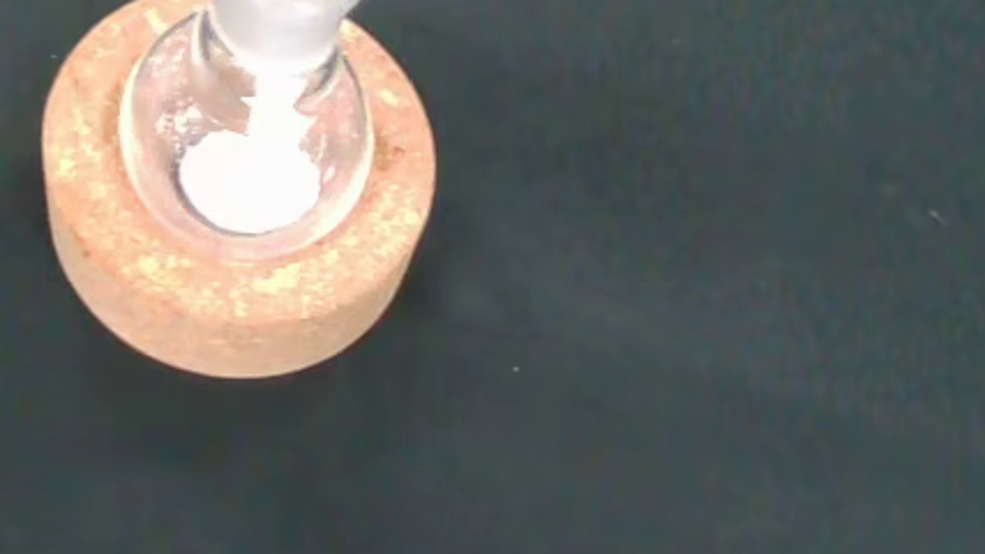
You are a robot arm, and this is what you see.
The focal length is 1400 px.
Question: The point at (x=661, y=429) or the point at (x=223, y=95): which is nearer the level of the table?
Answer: point at (x=661, y=429)

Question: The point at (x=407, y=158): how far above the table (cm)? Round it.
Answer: 3

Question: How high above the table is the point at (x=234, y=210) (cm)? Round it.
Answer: 3

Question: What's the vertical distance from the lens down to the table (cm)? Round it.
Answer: 28

